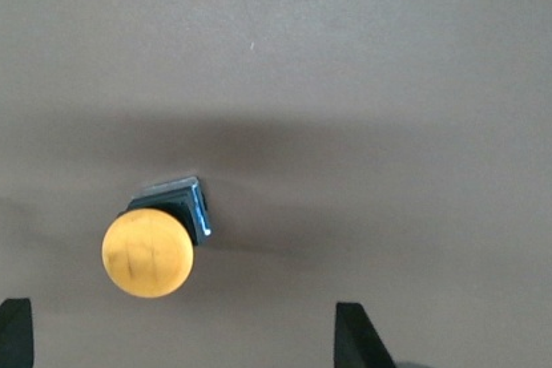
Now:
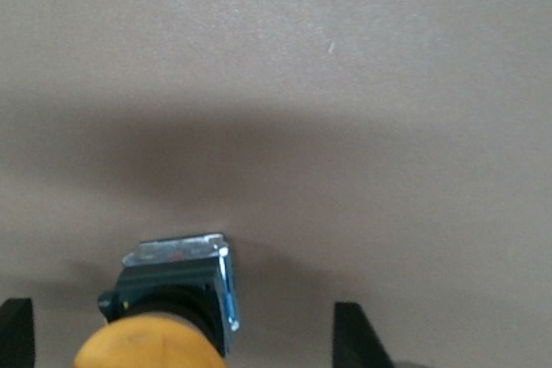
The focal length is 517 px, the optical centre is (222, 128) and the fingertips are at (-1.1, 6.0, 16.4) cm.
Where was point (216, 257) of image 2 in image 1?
[188, 186]
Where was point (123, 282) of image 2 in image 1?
[130, 205]
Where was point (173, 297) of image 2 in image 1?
[160, 207]
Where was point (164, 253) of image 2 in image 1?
[157, 189]
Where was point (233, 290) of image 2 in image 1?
[204, 210]
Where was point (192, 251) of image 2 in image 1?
[174, 186]
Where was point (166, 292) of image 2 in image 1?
[156, 206]
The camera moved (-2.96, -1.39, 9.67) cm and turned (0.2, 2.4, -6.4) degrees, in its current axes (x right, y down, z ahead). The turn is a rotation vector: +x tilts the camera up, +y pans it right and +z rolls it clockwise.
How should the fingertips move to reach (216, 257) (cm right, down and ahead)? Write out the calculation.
Match in image 1: (188, 186)
Lens distortion: small
Corrected for the turn = (188, 186) rotated by (-0.2, -2.4, 6.4) degrees = (160, 183)
Disparity in y = 183 - 257 = -74 px
Pixels from centre = 183 - 128 = 55 px
Depth = (focal length * move down - pixels from centre * move ahead) / disparity = (517 * (-1.39) - 55 * 9.67) / (-74) = (-718.63 - 531.85) / (-74) = -1250.48 / (-74) = 16.9 cm
Right of the camera = (x - centre x) * depth / focal length = (216 - 222) * 16.9 / 517 = -0.2 cm
Down from the camera = (y - centre y) * depth / focal length = (257 - 128) * 16.9 / 517 = 4.2 cm
From the fingertips = (right, down, depth) - fingertips = (-0.2, 4.2, 16.9) - (-1.1, 6.0, 16.4) = (0.9, -1.8, 0.5) cm
Between the fingers? maybe
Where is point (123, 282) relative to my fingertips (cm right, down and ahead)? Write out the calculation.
Match in image 1: (130, 205)
Lens distortion: small
Corrected for the turn = (130, 205) rotated by (-0.2, -2.4, 6.4) degrees = (99, 195)
Disparity in y = 195 - 282 = -87 px
Pixels from centre = 195 - 128 = 67 px
Depth = (focal length * move down - pixels from centre * move ahead) / disparity = (517 * (-1.39) - 67 * 9.67) / (-87) = (-718.63 - 647.89) / (-87) = -1366.52 / (-87) = 15.7 cm
Right of the camera = (x - centre x) * depth / focal length = (123 - 222) * 15.7 / 517 = -3.0 cm
Down from the camera = (y - centre y) * depth / focal length = (282 - 128) * 15.7 / 517 = 4.7 cm
From the fingertips = (right, down, depth) - fingertips = (-3.0, 4.7, 15.7) - (-1.1, 6.0, 16.4) = (-1.9, -1.3, -0.7) cm
Between the fingers? maybe
